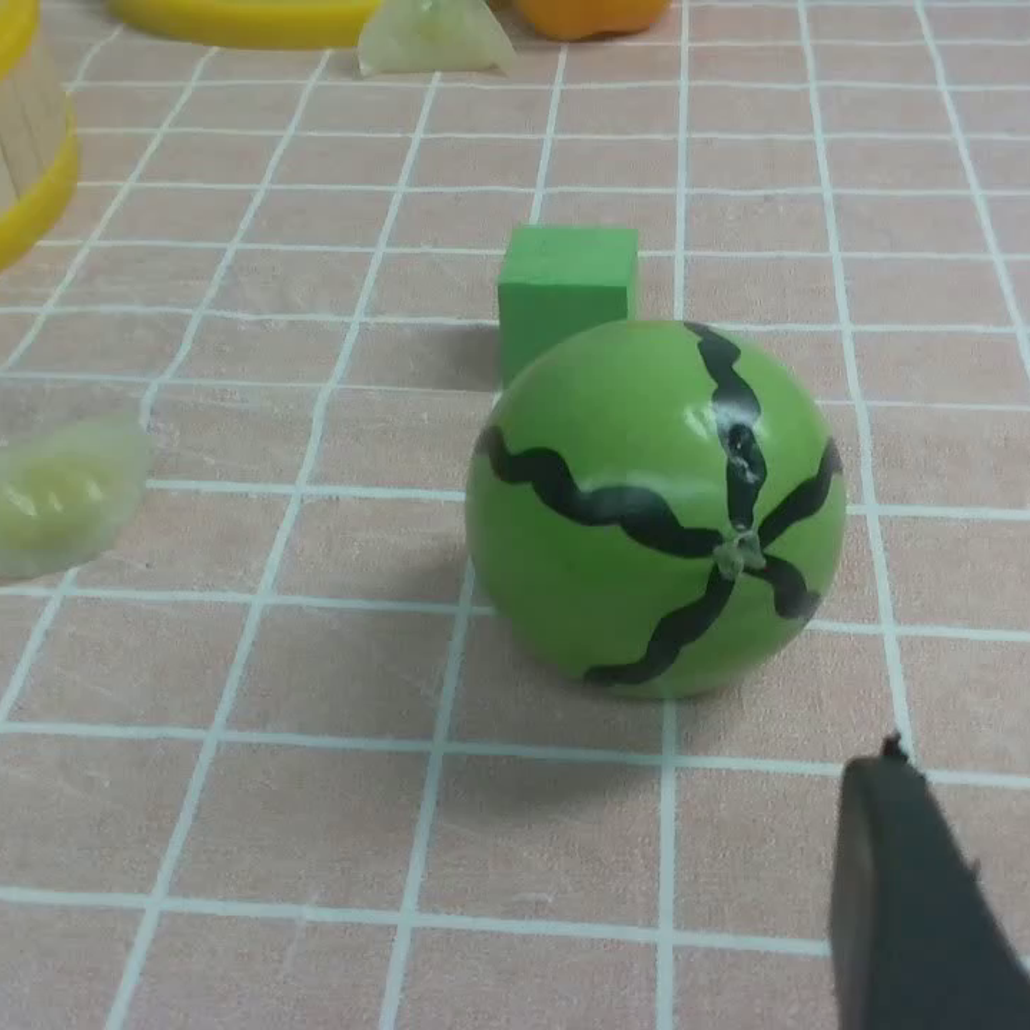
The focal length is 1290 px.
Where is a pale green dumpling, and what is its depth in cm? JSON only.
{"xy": [15, 512], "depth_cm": 31.4}
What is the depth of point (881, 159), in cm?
45.6
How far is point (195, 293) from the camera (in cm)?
41.1
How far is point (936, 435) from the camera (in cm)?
34.4
